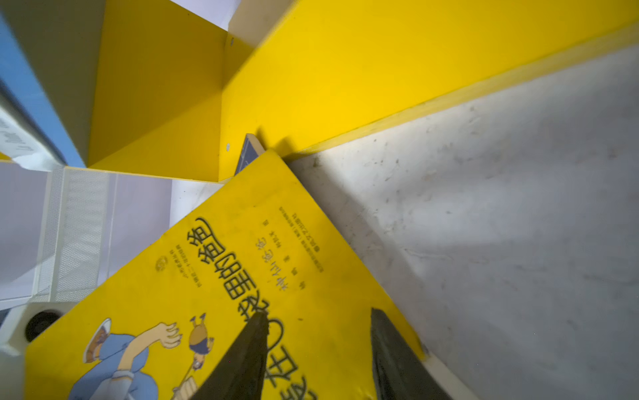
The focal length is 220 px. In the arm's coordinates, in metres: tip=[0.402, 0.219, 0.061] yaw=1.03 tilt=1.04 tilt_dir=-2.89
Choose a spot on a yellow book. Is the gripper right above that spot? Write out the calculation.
Yellow book: pixel (256, 252)
Going straight down, the gripper lands at: (357, 308)
Gap right in the image ≈ -0.052 m
Gap up in the image ≈ 0.025 m
Image right, in the arm's axes = (cos(yaw), sin(yaw)) = (cos(1.03), sin(1.03)) = (0.515, 0.857)
Image up, in the arm's axes = (-sin(yaw), cos(yaw)) = (-0.857, 0.515)
Move = gap right × image right + gap up × image up = -0.052 × (0.515, 0.857) + 0.025 × (-0.857, 0.515) = (-0.048, -0.032) m
Target = tip + move = (0.402, 0.219) + (-0.048, -0.032) = (0.354, 0.187) m
Distance to move = √((-0.048)² + (-0.032)²) = 0.058 m
Lined up (within 0.02 m)? 0.058 ≥ 0.02, so no
